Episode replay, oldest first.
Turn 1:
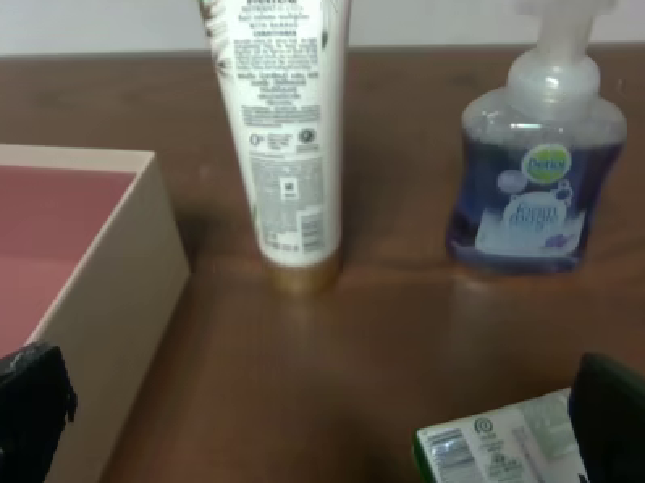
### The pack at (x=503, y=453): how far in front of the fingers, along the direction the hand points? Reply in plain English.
Approx. 3.0 inches.

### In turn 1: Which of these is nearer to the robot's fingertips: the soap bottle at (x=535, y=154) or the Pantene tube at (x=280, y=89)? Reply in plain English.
That would be the Pantene tube.

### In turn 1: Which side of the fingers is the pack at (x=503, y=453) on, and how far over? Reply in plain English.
Looks like 3.0 inches to the right.

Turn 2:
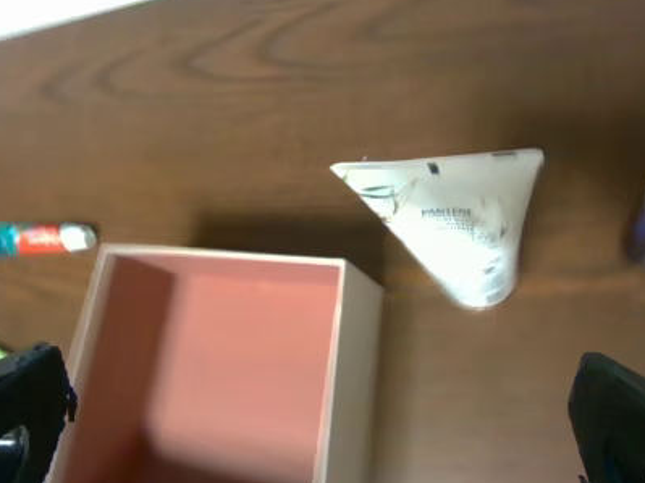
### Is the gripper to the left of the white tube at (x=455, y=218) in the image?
Yes

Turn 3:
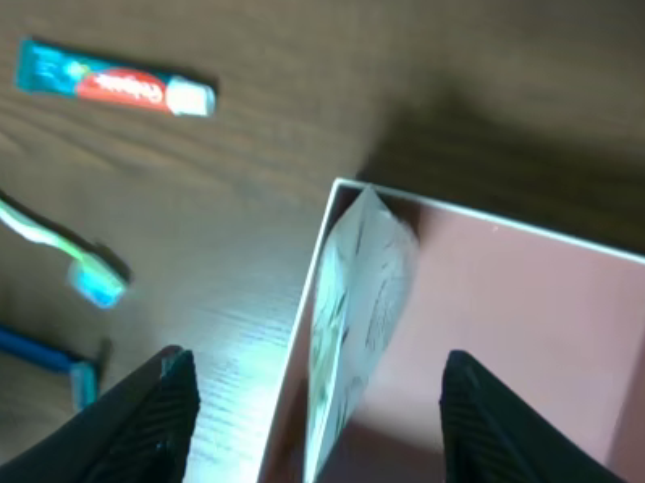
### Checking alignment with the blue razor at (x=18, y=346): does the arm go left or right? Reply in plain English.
Left.

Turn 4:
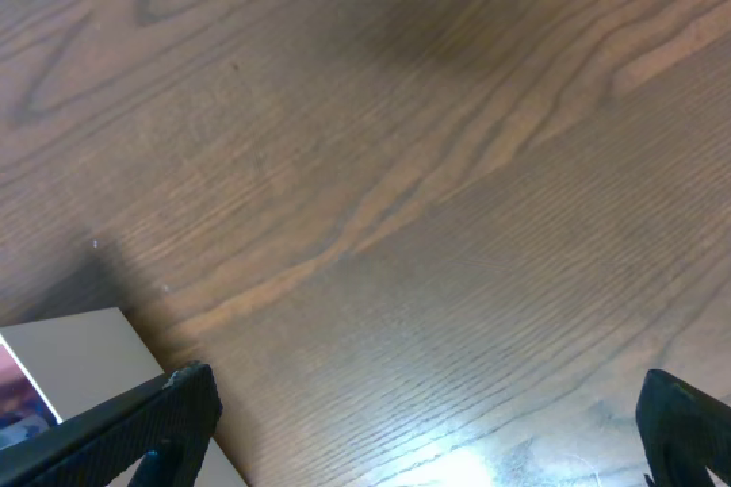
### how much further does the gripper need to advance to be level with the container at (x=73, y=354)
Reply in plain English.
Around 6.3 inches forward.

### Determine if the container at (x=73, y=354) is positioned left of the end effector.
Yes

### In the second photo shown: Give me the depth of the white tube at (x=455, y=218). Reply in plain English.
Looks like 8.7 inches.

